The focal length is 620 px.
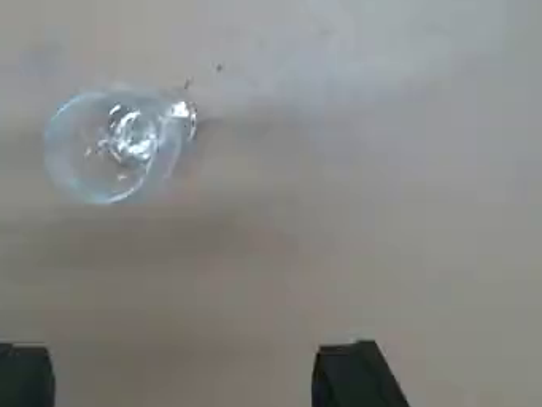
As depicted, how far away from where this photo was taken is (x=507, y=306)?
22.50 inches

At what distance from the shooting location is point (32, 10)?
1.664ft

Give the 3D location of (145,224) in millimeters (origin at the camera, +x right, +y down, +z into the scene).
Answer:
(-113, 19, 548)

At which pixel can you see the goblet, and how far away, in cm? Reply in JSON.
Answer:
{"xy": [113, 143], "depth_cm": 53.2}

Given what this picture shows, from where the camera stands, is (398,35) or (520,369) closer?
(398,35)

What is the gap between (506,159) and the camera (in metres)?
0.54

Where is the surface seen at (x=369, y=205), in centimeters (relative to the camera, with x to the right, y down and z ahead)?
(8.6, 0.1, 54.9)

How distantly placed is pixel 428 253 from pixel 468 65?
0.546 ft

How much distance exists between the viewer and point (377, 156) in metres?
0.54

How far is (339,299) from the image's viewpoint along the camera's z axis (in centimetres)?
56.7

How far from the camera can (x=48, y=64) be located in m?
0.52

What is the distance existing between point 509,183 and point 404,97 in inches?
4.69

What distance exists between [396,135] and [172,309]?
253 mm

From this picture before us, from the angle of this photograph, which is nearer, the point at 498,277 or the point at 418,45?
the point at 418,45

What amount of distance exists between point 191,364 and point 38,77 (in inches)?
11.61

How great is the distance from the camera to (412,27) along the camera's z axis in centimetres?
51.8

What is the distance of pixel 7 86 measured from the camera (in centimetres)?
52.0
